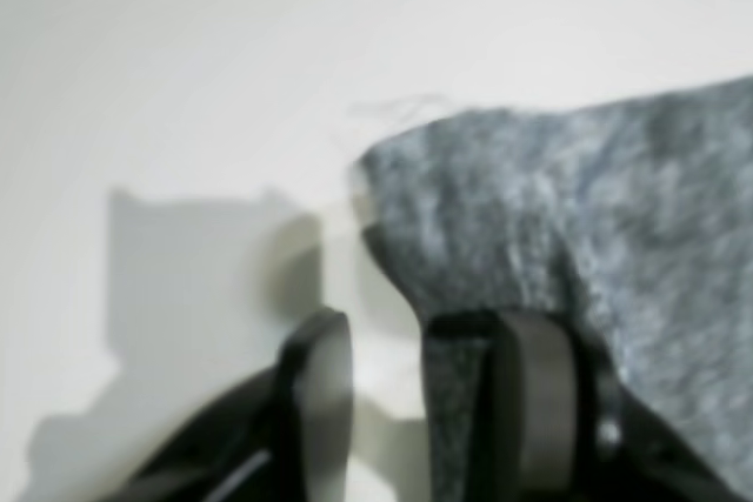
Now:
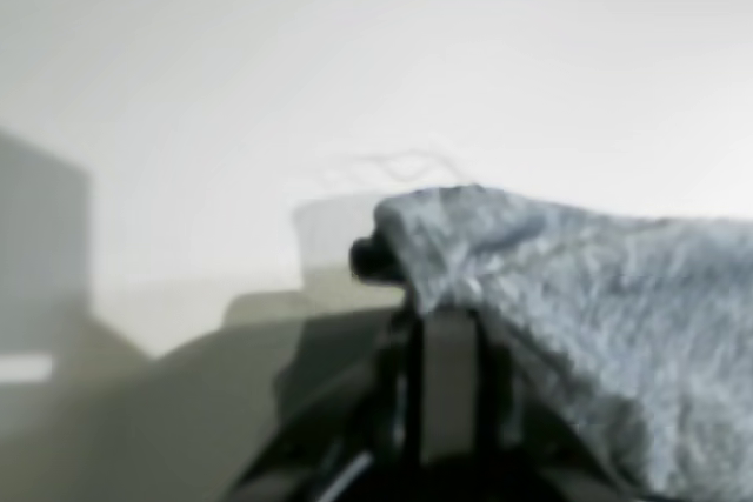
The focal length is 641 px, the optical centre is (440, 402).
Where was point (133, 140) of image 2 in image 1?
out of view
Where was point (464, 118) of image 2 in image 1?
[361, 97]
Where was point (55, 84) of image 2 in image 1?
out of view
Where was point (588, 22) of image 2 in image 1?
out of view
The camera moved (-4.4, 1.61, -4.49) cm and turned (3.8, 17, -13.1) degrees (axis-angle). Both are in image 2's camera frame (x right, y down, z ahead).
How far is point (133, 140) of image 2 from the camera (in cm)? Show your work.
Same point in image 1: out of view, so can't triangulate
Estimated depth ≈ 14.0 cm
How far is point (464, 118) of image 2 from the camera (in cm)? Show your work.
Same point in image 1: (361, 97)
Lens distortion: small
Corrected for the turn = (361, 97) rotated by (-3.8, -17, 13.1) degrees = (234, 97)
Shift in x = 234 - 464 = -230 px
Pixels from centre = 234 - 440 = -206 px
Depth = (focal length × move right - pixels from centre × move ahead) / shift = (641 × (-4.4) - (-206) × (-4.49)) / (-230) = (-2820.4 - 924.94) / (-230) = -3745.34 / (-230) = 16.3 cm
